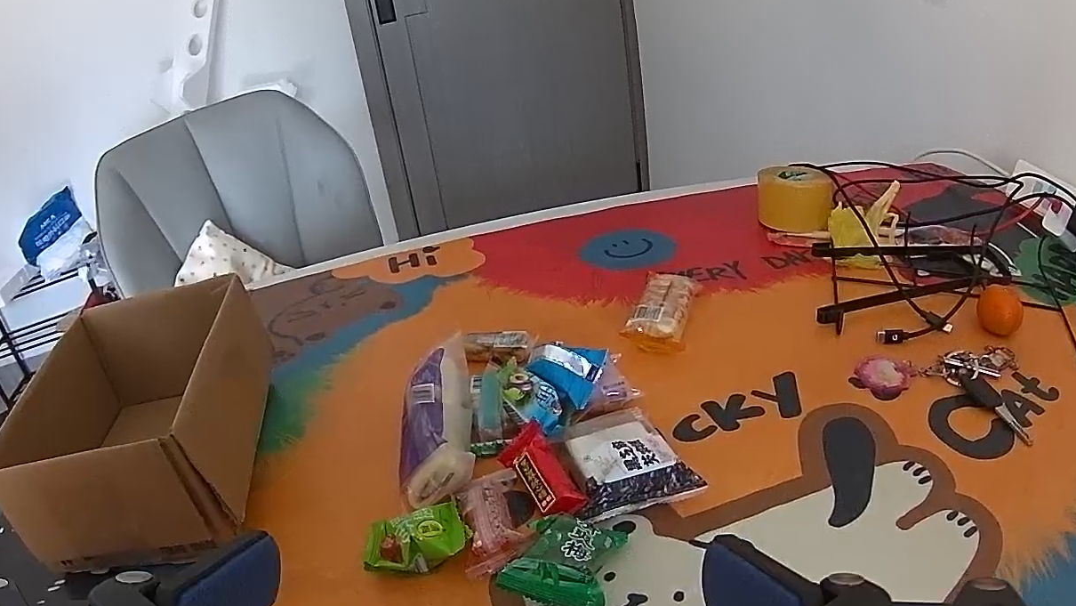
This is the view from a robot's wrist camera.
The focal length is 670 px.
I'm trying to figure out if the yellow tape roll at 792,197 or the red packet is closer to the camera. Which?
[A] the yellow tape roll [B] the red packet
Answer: [B] the red packet
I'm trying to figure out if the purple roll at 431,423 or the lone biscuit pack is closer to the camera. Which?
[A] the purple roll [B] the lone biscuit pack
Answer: [A] the purple roll
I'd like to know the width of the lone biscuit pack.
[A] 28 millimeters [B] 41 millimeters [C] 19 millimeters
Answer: [B] 41 millimeters
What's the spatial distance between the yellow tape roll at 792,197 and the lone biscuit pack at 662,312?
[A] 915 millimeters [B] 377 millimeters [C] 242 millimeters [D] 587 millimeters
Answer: [C] 242 millimeters
